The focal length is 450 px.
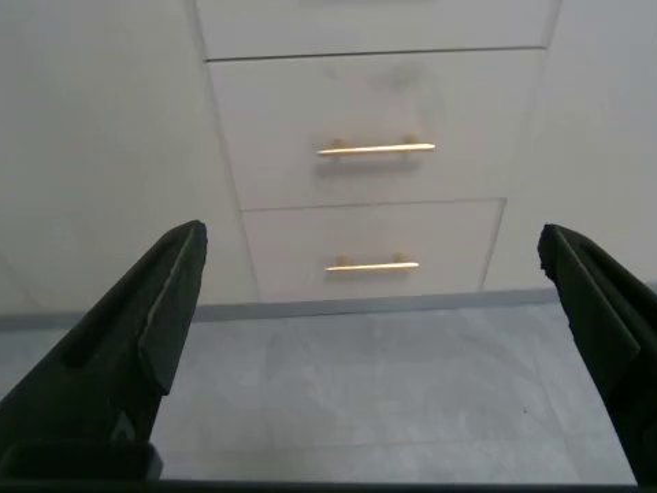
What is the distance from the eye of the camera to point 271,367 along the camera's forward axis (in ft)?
2.700

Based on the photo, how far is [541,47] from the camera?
1.669 feet

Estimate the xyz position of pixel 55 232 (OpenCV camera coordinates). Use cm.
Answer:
(-42.1, -2.2, 71.0)

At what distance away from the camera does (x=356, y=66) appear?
1.717ft

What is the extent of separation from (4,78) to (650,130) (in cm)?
81.0

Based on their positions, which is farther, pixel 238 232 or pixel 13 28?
pixel 238 232

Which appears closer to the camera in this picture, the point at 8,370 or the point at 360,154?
the point at 360,154

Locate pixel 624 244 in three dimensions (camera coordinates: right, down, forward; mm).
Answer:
(495, -3, 736)

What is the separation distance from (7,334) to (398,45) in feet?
3.005

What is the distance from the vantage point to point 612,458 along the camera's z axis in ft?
2.257

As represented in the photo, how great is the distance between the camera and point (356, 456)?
0.708 m

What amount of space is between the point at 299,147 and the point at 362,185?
0.107 metres

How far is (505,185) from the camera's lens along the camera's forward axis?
646 millimetres

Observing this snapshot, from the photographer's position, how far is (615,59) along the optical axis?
0.520m

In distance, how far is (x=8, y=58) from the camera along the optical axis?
20.43 inches

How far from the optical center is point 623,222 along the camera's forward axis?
2.300ft

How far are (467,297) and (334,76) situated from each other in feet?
1.798

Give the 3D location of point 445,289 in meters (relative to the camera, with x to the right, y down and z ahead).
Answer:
(0.211, 0.078, 0.808)

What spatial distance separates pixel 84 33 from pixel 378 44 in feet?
1.057

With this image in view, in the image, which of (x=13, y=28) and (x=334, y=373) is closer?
(x=13, y=28)

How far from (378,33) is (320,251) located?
34.6 cm
